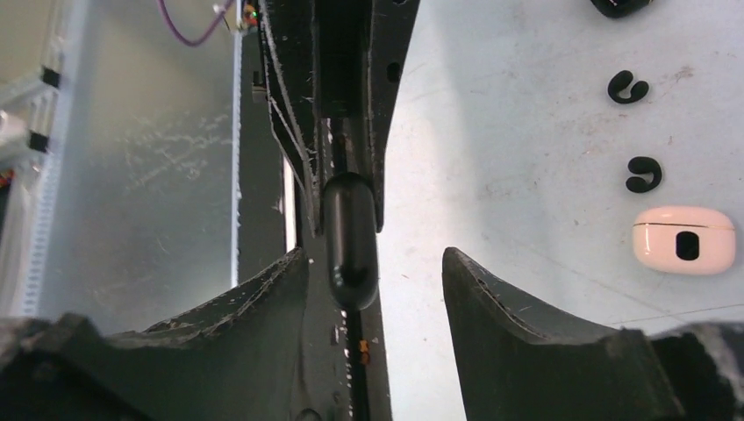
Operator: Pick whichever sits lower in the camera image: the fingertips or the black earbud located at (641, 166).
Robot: The fingertips are lower in the camera image.
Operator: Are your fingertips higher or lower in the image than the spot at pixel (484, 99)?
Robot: The fingertips are lower in the image.
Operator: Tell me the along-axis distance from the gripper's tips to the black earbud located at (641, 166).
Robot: It's 0.117 m.
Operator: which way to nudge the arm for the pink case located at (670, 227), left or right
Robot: Looks like right.
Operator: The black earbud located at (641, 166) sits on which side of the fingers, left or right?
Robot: That's right.
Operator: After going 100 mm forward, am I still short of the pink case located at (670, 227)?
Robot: no
